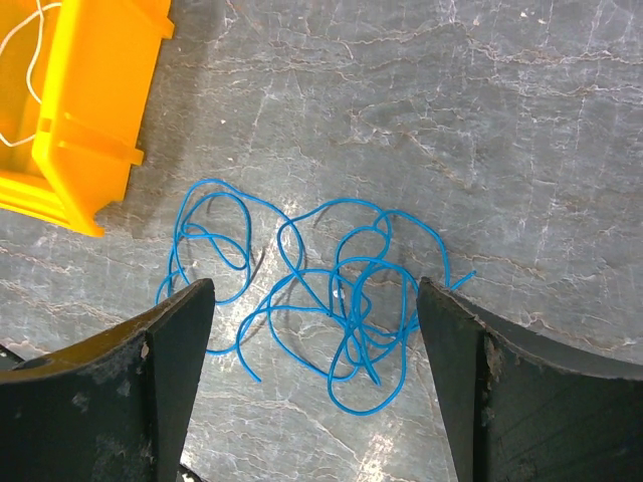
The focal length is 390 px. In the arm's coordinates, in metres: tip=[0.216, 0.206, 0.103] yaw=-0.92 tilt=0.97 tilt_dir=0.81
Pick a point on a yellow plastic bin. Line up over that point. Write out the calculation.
Yellow plastic bin: at (61, 176)
Spot straight below the gripper: (348, 282)
Offset right in the image ~ -0.147 m
Offset up in the image ~ 0.059 m
Image right, in the arm's axes = (cos(yaw), sin(yaw)) = (cos(-0.92), sin(-0.92)) = (0.606, -0.796)
Image up, in the arm's axes = (-sin(yaw), cos(yaw)) = (0.796, 0.606)
Move = offset right * image right + offset up * image up = -0.147 * (0.606, -0.796) + 0.059 * (0.796, 0.606) = (-0.042, 0.153) m
Goal = tip + move = (0.216, 0.206) + (-0.042, 0.153) = (0.174, 0.359) m
Length of the move = sqrt((-0.042)**2 + 0.153**2) = 0.159 m
Already lined up (within 0.02 m)? 0.159 >= 0.02, so no
